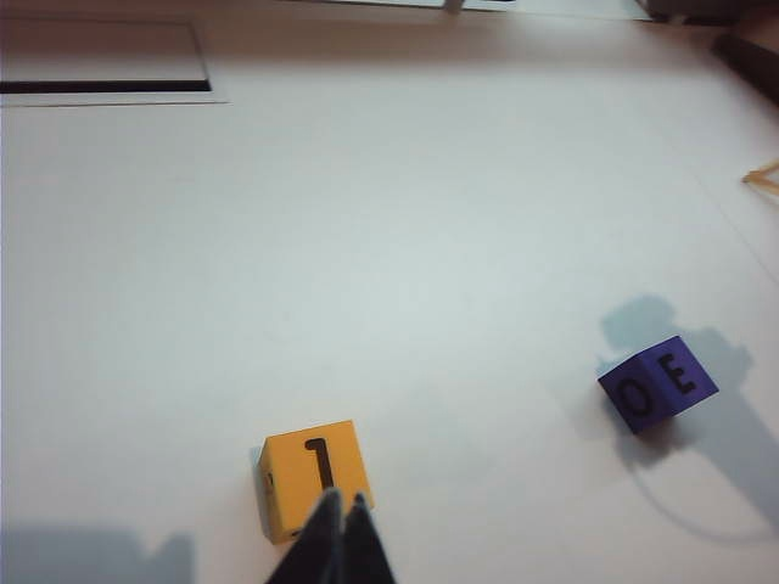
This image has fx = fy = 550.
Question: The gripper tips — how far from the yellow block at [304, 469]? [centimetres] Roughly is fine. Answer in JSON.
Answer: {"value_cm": 23}

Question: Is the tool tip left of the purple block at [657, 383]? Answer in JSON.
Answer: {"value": true}

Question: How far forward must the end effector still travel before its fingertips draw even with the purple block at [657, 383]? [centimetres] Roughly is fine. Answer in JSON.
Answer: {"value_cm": 27}

